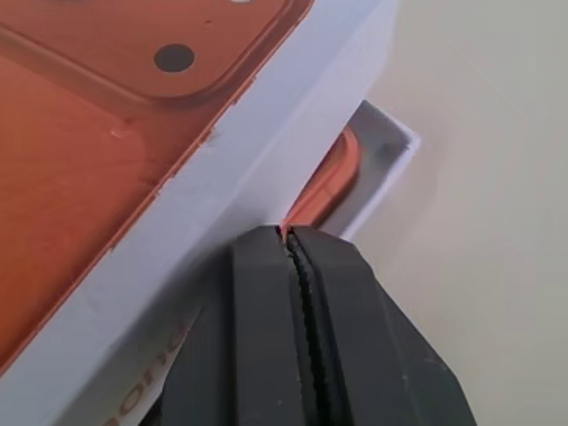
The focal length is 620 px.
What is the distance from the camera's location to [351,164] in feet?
0.50

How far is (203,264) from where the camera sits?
89mm

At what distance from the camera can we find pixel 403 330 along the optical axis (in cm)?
7.1

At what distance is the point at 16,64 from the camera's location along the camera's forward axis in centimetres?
10.0

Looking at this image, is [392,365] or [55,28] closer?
[392,365]

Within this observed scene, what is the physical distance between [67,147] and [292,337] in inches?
1.86

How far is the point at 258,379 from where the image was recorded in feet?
0.20

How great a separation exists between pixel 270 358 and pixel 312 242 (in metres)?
0.03

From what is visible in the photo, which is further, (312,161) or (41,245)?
(312,161)

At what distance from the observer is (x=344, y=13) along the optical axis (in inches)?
4.24

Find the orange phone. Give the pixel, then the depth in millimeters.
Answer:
[331,180], 147 millimeters

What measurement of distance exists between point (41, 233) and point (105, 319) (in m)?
0.02

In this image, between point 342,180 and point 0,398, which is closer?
point 0,398

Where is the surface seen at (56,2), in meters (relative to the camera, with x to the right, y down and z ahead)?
(-0.041, -0.038, 0.108)

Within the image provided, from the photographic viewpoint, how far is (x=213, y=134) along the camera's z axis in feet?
0.30

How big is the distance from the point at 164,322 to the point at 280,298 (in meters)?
0.02

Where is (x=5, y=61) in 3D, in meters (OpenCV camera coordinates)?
(-0.047, -0.026, 0.100)

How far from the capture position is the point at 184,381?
66mm

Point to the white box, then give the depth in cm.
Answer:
(381, 163), 16.6 cm
